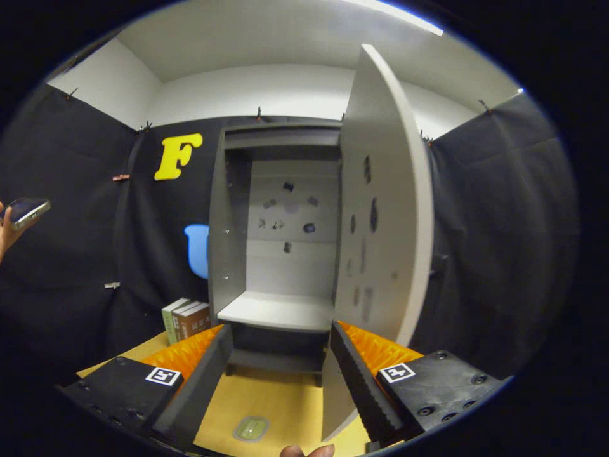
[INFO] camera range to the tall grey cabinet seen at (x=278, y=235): 76.8 cm
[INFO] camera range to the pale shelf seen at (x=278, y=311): 56.5 cm
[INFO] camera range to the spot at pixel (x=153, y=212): 87.3 cm
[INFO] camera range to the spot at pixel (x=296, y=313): 56.4 cm
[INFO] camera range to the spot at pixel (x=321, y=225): 76.5 cm
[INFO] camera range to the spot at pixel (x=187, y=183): 89.9 cm
